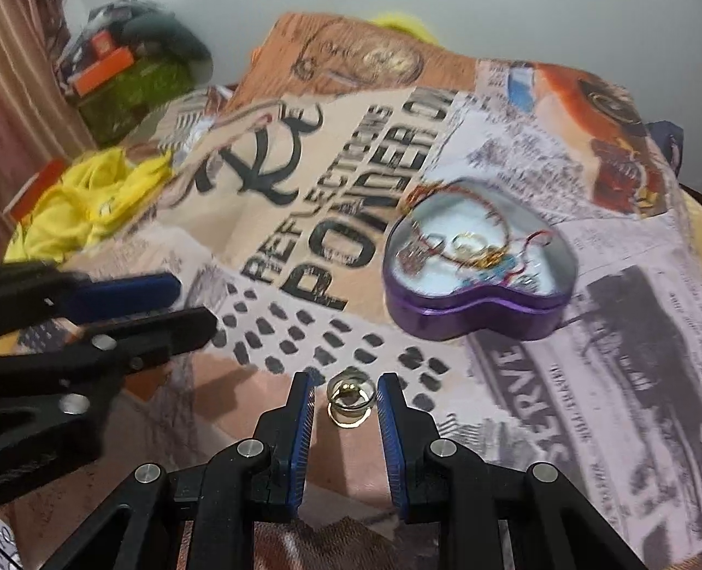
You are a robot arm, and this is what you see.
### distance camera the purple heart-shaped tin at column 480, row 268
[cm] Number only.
16.1

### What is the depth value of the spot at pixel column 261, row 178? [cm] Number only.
25.1

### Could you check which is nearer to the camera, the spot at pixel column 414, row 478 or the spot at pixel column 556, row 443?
spot at pixel column 414, row 478

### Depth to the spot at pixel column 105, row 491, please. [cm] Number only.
9.6

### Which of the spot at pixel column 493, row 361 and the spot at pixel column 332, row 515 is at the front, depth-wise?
spot at pixel column 332, row 515

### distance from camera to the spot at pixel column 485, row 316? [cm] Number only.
15.5

